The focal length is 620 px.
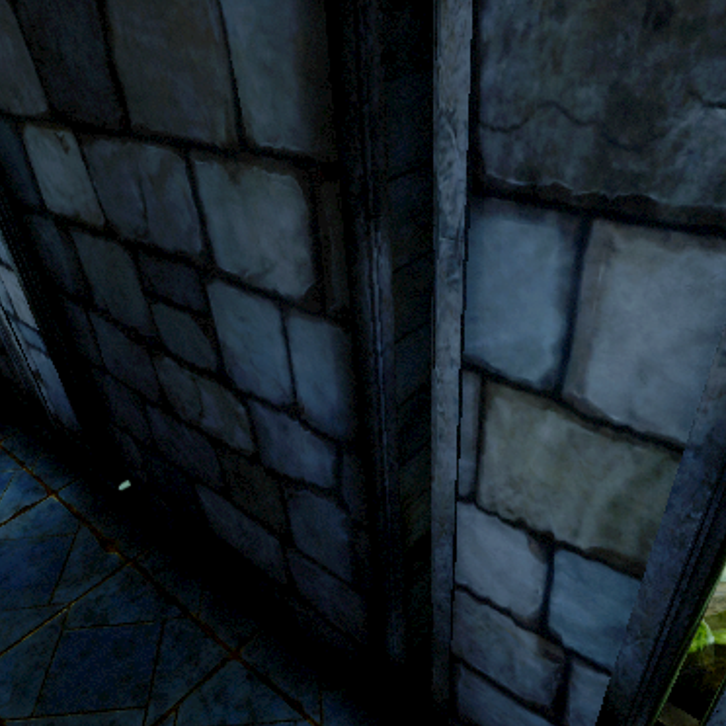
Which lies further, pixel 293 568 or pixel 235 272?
pixel 293 568

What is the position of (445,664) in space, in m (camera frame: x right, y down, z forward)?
(0.34, 1.24, 2.46)

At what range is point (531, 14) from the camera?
1224 millimetres

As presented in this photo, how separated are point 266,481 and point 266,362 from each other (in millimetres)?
732

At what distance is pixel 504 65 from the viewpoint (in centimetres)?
129

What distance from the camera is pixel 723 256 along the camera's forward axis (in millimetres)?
1170

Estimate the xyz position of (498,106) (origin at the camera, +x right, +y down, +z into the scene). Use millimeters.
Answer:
(270, -508, 1335)

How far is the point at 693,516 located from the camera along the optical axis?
55.8 inches

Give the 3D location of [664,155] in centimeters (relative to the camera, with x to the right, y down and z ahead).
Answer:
(53, -36, 117)

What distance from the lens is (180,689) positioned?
10.3 ft

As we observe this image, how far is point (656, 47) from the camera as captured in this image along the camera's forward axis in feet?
3.66

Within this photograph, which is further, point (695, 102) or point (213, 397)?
point (213, 397)

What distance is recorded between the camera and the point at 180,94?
2001 millimetres

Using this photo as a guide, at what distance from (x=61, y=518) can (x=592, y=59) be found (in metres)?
4.38

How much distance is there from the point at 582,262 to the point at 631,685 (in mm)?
1287

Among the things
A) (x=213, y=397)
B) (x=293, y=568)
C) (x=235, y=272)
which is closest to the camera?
(x=235, y=272)

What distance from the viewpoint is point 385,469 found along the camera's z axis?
2168 millimetres

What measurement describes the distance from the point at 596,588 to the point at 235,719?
2.16 m

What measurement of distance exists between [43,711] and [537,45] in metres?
3.66

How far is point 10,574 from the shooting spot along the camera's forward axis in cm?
389

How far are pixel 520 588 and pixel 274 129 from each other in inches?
61.5

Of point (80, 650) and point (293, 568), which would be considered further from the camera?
point (80, 650)

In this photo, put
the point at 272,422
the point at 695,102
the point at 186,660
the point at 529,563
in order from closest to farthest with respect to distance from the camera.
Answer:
the point at 695,102, the point at 529,563, the point at 272,422, the point at 186,660
